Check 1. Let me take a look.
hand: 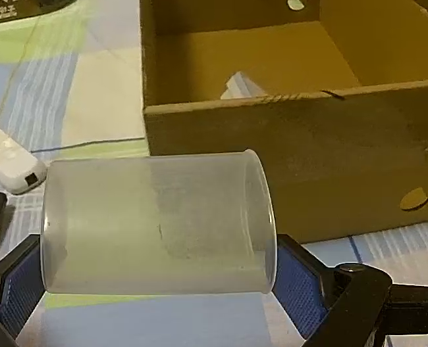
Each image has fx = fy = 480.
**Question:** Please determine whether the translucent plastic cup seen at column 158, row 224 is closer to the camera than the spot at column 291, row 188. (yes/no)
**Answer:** Yes

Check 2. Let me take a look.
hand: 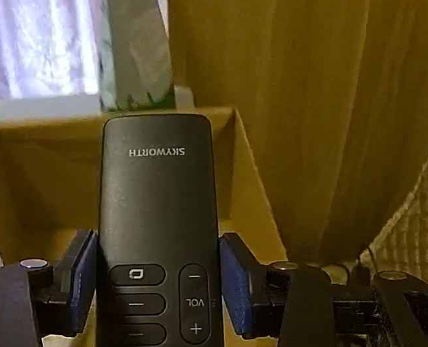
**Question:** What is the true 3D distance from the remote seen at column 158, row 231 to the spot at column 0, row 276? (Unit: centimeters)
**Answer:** 6.0

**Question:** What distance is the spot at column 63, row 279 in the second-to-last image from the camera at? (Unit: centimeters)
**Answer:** 12.5

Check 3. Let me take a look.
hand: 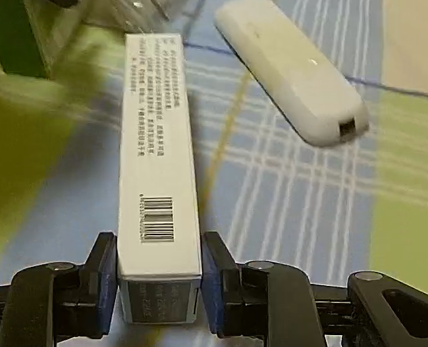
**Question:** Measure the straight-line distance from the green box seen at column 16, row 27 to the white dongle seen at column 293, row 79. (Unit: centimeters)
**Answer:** 14.0

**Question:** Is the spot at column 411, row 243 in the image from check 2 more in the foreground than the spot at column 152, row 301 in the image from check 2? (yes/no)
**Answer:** No

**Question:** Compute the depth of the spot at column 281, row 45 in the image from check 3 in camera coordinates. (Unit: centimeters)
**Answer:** 25.6

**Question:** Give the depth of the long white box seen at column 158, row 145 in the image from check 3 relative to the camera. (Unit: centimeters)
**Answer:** 15.4

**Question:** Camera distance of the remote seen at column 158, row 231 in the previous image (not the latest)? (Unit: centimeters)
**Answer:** 14.7

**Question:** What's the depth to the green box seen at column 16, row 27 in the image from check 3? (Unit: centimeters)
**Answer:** 22.1

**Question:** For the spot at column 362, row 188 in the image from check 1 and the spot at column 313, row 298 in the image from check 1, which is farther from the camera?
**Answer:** spot at column 362, row 188 in the image from check 1

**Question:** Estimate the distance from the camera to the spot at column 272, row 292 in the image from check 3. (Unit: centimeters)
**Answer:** 9.2

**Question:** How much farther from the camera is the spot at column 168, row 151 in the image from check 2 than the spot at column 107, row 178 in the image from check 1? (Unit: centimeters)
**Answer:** 2.6

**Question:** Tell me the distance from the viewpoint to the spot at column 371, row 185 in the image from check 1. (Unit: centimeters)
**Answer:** 31.4

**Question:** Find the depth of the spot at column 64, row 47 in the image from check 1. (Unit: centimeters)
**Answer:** 57.2

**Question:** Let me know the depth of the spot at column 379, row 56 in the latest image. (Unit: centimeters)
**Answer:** 28.0

